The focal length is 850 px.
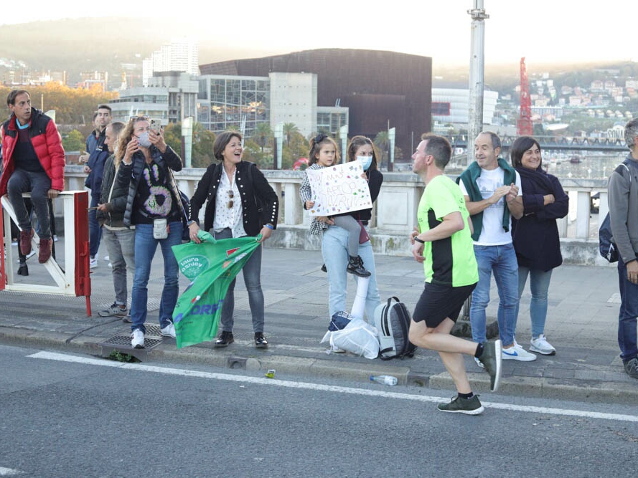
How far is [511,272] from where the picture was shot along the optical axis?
21.8 feet

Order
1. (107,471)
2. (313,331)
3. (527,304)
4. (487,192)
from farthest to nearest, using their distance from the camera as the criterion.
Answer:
(527,304), (313,331), (487,192), (107,471)

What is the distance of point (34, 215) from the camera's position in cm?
942

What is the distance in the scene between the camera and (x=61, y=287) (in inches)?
336

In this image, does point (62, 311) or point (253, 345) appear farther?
point (62, 311)

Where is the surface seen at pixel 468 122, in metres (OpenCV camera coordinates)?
(1.65, -1.28, 9.35)

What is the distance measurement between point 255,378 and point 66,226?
301cm

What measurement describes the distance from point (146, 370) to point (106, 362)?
45cm

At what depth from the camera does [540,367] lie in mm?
6551

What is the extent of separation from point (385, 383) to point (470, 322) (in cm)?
114

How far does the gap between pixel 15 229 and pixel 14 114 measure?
1462 mm

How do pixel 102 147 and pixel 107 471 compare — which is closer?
pixel 107 471

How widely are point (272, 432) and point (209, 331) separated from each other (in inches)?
83.5

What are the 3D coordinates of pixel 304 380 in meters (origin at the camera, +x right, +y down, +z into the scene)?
(-0.11, 1.09, 6.57)

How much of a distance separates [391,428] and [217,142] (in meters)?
2.99

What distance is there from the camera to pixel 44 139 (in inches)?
348

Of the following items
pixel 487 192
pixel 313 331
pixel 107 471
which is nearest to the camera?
pixel 107 471

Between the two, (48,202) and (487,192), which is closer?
(487,192)

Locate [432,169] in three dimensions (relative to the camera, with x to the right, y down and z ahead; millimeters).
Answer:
(725, -445, 5441)

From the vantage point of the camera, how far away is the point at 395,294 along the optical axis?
9858 millimetres

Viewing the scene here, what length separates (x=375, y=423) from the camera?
5.43m

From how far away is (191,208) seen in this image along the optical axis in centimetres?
722

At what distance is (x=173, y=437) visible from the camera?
5155mm
